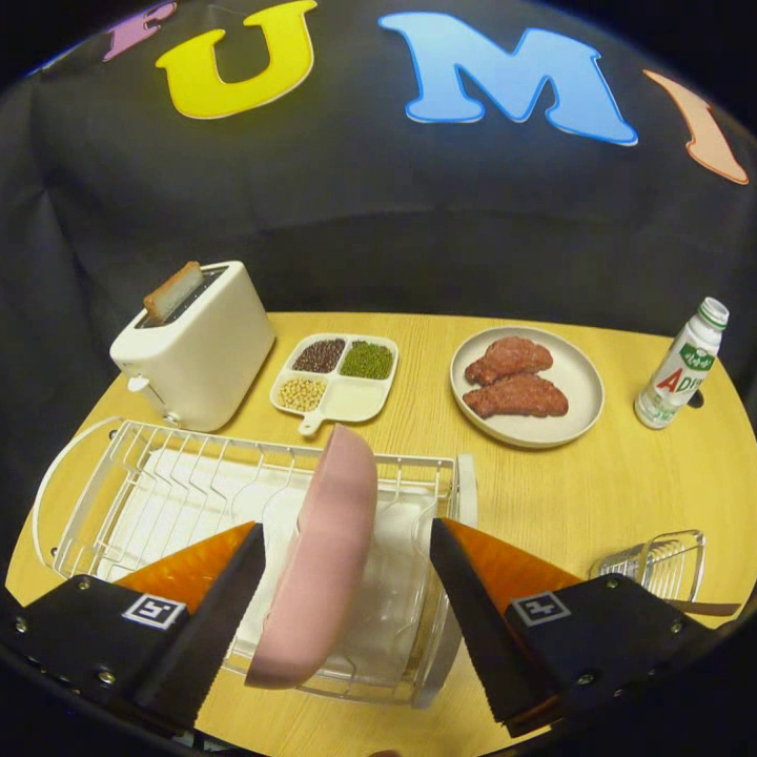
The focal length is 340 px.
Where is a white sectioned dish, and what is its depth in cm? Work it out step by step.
Position in the image: (335, 379)
Edges: (273, 383), (391, 389)
Size in the image = √((391 − 273)² + (389 − 383)²) = 118 px
Real size ≈ 15.9 cm
Depth = focal length × real size ÷ size in the image = 340 × 15.9 ÷ 118 = 45.8 cm
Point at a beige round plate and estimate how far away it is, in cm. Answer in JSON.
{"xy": [578, 399], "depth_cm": 36.2}
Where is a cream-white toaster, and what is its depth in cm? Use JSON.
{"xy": [197, 352], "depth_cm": 35.8}
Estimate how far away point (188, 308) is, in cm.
36.0
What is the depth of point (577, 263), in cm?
43.3
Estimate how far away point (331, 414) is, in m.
0.402
